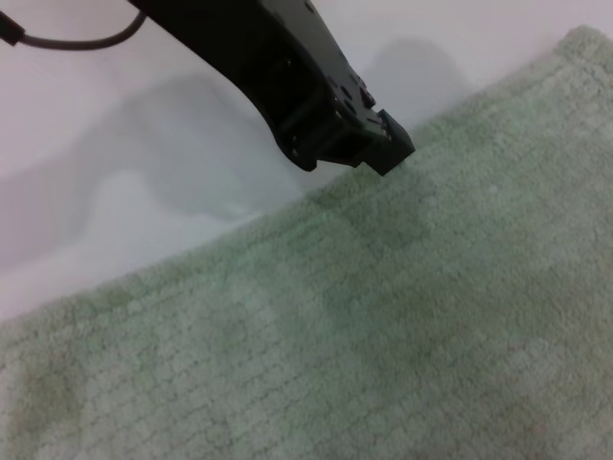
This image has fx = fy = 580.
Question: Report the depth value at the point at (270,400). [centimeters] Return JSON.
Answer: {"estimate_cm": 23.2}

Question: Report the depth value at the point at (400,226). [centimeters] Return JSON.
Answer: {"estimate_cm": 27.3}

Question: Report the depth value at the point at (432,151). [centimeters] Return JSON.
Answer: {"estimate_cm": 29.6}

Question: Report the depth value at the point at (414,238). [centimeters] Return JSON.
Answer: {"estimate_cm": 27.0}

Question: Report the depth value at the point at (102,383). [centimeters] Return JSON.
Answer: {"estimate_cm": 23.8}

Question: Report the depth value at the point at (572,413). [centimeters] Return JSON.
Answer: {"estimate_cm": 22.4}

